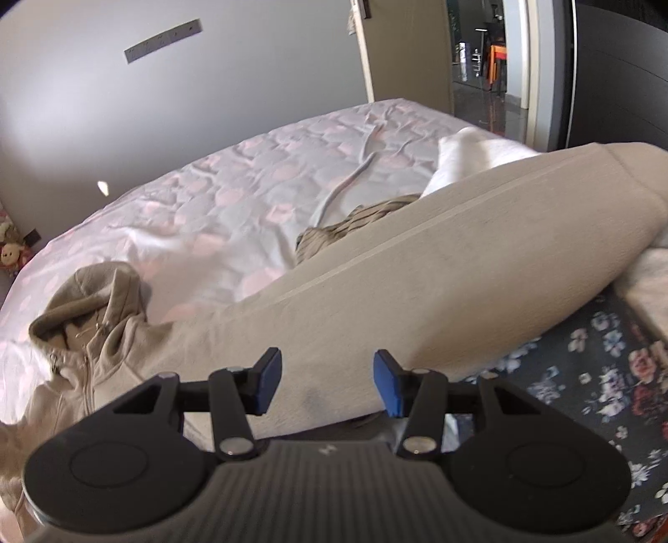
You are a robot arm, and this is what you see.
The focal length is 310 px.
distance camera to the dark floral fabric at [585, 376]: 144 millimeters
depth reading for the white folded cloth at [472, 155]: 290 millimeters
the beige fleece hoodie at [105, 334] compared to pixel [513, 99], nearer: the beige fleece hoodie at [105, 334]
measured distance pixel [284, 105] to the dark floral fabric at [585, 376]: 1846 millimeters
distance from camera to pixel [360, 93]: 1640 millimeters
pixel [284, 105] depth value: 1592 millimeters
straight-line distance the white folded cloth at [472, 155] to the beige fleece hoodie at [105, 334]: 571 millimeters
